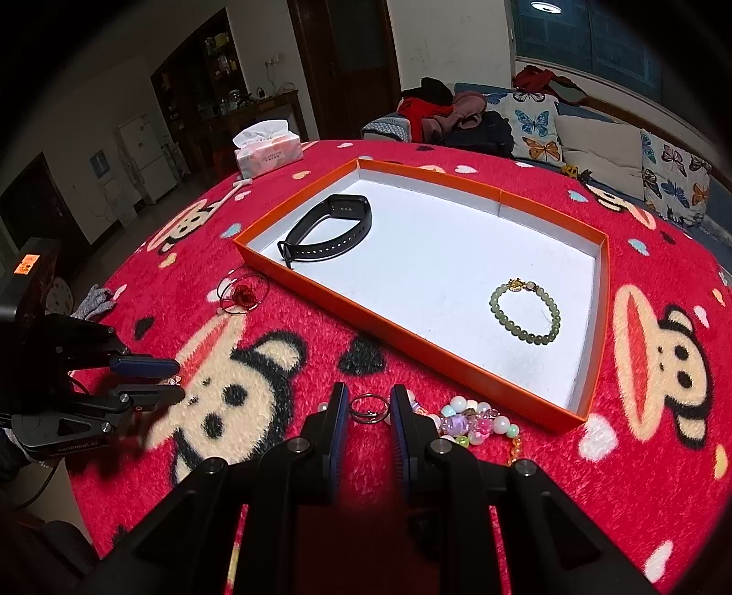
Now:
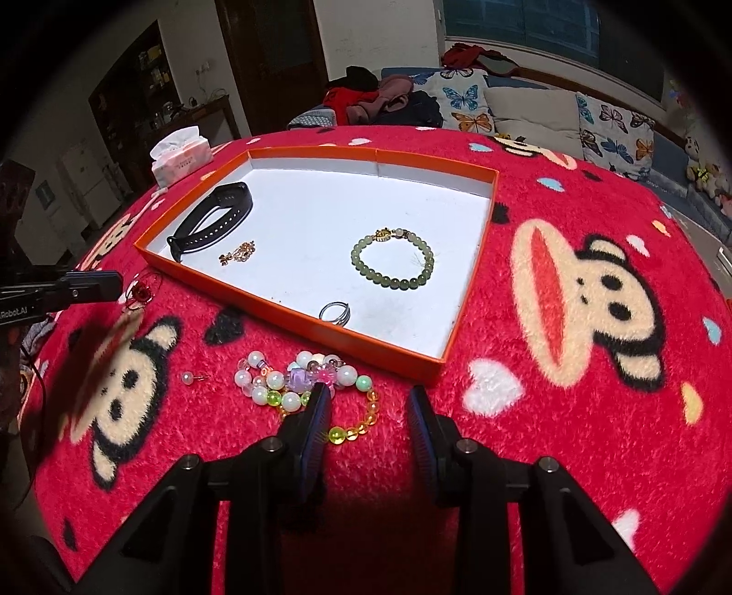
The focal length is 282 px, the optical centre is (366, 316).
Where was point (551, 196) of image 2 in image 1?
[640, 261]
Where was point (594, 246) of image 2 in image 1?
[671, 316]
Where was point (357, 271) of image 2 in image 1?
[496, 319]
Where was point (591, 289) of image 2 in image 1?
[667, 357]
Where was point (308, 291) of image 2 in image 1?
[453, 333]
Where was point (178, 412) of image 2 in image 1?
hidden
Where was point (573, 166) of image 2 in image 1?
[653, 226]
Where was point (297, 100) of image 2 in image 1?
[367, 105]
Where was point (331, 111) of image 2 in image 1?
[406, 121]
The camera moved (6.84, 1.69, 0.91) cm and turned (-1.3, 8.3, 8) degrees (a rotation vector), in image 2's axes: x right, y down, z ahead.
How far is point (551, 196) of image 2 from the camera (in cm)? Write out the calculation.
In image 1: (640, 261)
Lens distortion: too large to triangulate
Depth by eye ≈ 21.8 cm
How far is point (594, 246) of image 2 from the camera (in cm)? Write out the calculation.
In image 1: (671, 316)
Lens distortion: too large to triangulate
Depth by eye ≈ 17.2 cm
